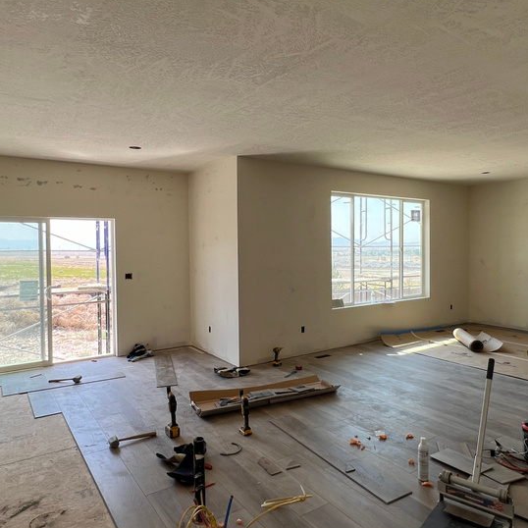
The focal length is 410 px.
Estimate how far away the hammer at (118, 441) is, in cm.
321.5
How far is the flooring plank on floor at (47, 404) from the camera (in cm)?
403.9
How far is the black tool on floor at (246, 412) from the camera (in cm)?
342.6
